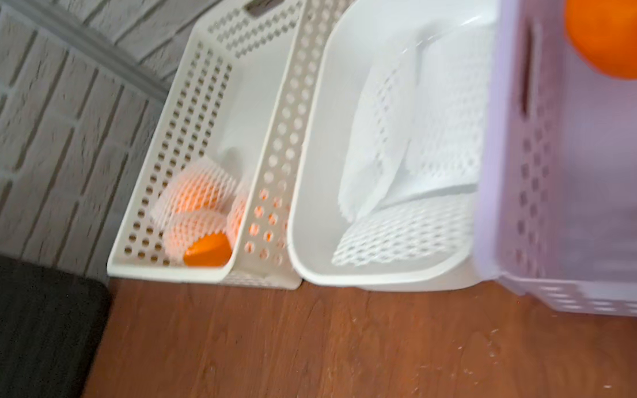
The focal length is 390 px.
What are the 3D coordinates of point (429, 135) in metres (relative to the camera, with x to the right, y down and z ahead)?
(0.082, -0.043, 0.282)

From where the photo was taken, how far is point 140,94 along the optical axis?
0.837 meters

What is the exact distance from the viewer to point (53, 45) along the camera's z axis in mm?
749

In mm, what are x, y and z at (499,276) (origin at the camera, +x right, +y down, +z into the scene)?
(79, 31, 157)

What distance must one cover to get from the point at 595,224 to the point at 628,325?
54 mm

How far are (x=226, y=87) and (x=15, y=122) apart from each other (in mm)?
354

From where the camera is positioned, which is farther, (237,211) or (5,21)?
(5,21)

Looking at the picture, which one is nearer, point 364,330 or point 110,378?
point 364,330

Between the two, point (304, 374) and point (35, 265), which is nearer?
point (304, 374)

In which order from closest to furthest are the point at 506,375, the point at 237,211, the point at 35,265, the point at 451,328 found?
the point at 506,375, the point at 451,328, the point at 237,211, the point at 35,265

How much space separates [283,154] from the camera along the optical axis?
35.0 cm

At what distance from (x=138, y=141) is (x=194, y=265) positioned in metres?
0.498

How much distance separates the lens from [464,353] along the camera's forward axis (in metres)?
0.228

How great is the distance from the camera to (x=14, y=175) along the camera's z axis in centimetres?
68.1

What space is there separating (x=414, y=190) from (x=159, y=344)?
1.257 ft

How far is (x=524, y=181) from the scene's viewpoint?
0.635 feet

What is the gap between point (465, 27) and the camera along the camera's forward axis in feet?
1.054

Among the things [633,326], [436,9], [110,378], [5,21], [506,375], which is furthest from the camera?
[5,21]

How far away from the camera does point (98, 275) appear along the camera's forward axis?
28.95 inches

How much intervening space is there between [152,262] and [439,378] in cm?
37.0

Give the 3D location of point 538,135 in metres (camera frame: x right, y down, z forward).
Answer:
(0.129, -0.034, 0.216)

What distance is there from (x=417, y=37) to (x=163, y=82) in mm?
641

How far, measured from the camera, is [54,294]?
59.0 cm
